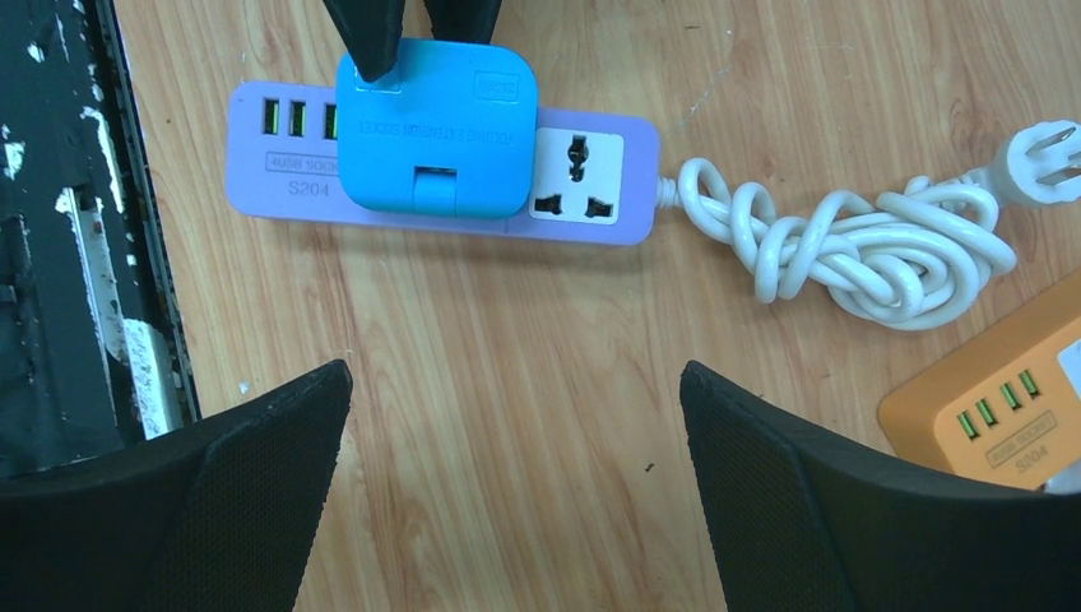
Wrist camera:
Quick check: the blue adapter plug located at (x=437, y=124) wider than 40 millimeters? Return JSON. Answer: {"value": true}
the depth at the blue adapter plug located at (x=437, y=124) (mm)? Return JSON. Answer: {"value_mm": 179}
